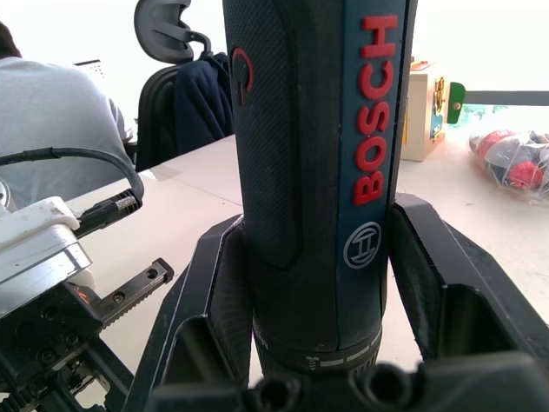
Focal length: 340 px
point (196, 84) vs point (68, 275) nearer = point (68, 275)
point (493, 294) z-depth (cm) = 5.8
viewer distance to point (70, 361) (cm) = 13.7
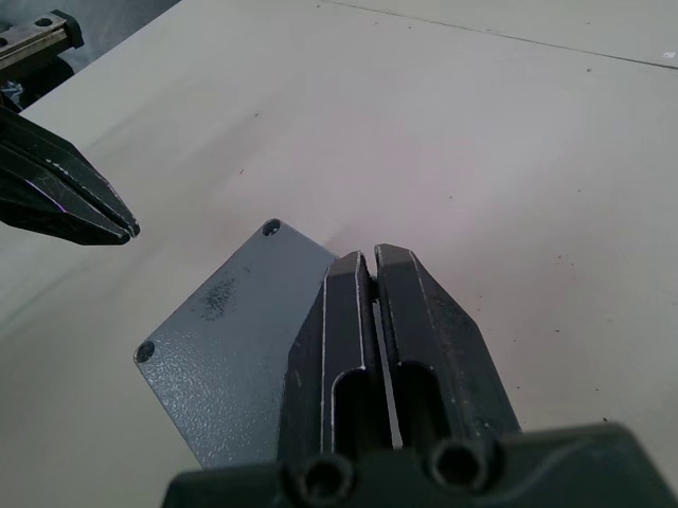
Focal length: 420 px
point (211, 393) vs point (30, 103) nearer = point (211, 393)
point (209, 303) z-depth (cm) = 13.3
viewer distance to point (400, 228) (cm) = 20.1
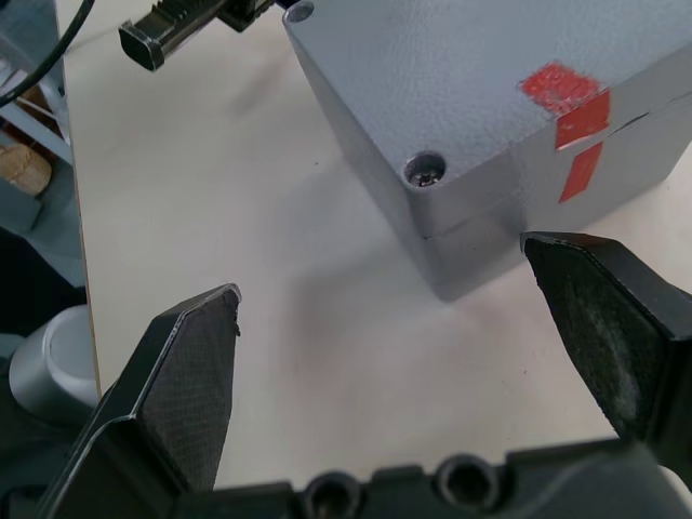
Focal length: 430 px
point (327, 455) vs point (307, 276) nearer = point (327, 455)
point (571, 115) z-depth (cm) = 7.2
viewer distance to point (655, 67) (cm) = 7.2
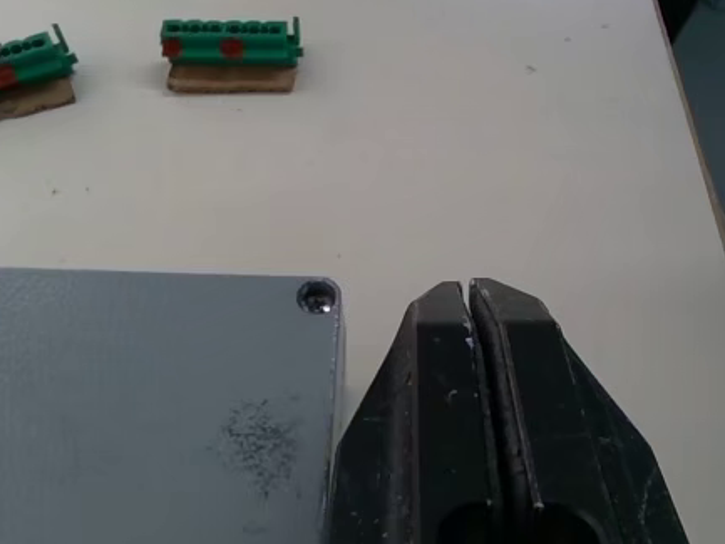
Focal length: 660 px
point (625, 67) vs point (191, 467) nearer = point (191, 467)
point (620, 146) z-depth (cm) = 22.6
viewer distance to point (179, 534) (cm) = 10.9
